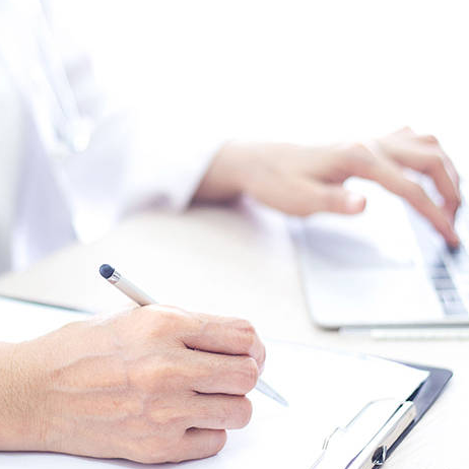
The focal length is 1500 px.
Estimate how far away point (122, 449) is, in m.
0.753
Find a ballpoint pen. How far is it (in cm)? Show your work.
Location: (148, 299)
Opposite edges: (99, 267), (286, 405)
Size in pixels = sqrt((286 - 99)^2 + (405 - 267)^2) = 232 px
Real size ≈ 12.1 cm
Depth = focal length * real size / size in pixels = 1500 * 12.1 / 232 = 78.2 cm
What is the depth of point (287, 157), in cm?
109.2
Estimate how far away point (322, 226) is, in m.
1.084
